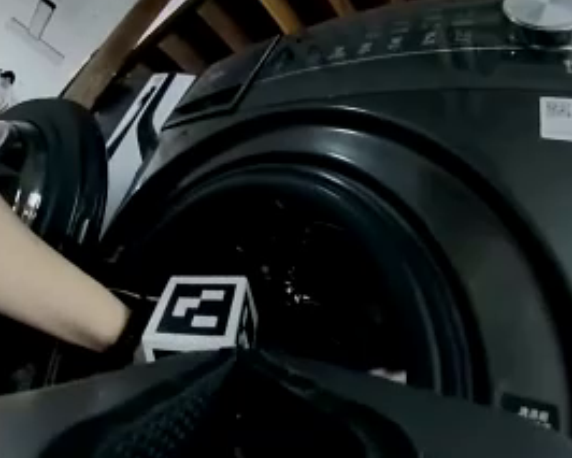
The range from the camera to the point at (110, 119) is 0.859 m.
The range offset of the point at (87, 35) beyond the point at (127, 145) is 2.517 m.
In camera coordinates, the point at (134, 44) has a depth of 1.525 m.
